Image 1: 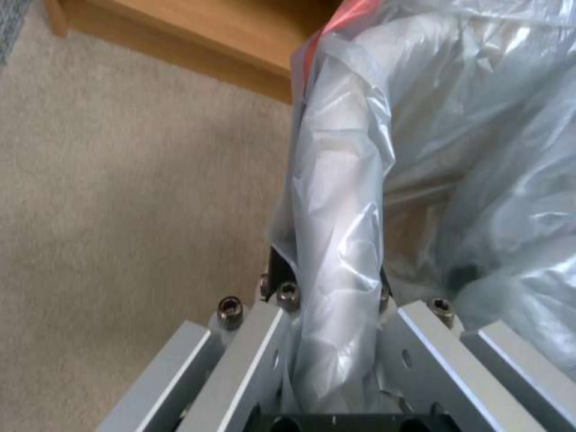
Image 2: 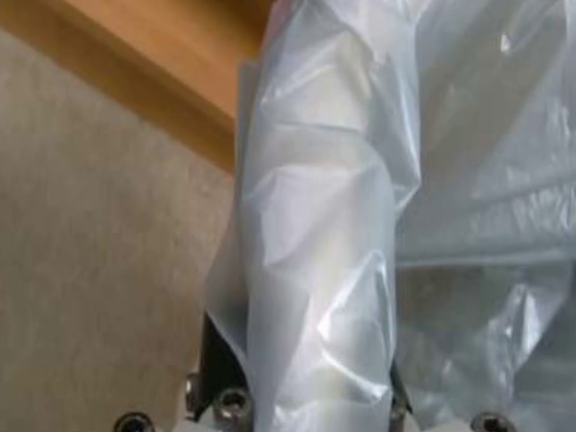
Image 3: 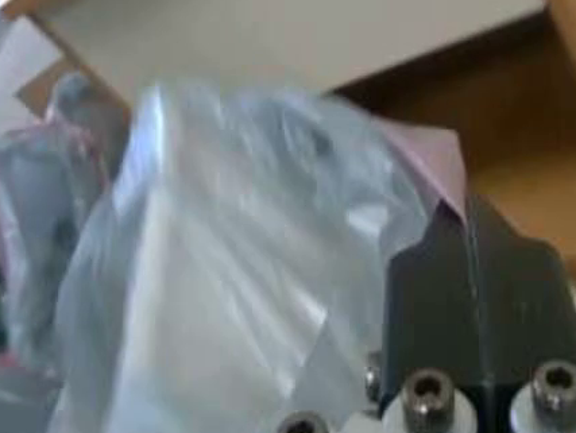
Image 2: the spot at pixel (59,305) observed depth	35.6 centimeters.
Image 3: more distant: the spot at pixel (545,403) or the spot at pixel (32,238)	The spot at pixel (32,238).
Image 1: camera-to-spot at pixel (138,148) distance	38.1 centimeters.
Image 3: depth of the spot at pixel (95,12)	51.1 centimeters.
